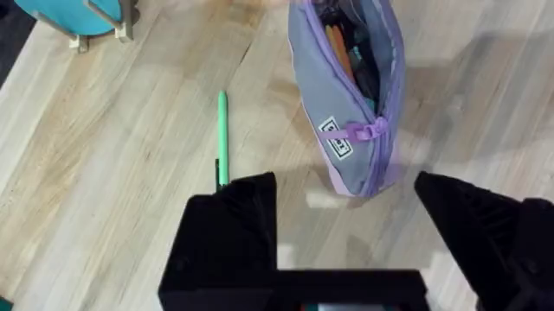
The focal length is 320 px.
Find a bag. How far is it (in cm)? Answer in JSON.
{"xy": [358, 125], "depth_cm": 26.7}
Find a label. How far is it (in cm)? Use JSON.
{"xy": [341, 147], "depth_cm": 29.1}
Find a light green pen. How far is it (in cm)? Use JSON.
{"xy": [222, 99], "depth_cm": 37.9}
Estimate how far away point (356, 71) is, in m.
0.327
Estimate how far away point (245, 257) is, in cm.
10.9
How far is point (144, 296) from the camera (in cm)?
36.8
